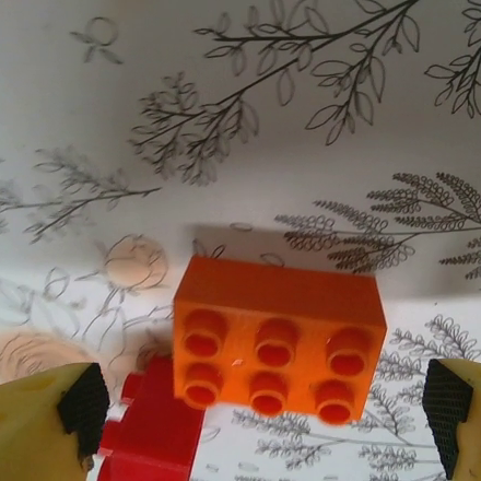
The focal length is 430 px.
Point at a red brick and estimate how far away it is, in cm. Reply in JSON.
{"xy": [154, 432], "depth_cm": 10.8}
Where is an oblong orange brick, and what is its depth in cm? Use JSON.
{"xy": [279, 339], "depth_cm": 9.1}
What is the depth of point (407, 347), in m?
0.12
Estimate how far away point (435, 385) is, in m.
0.09
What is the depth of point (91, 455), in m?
0.09
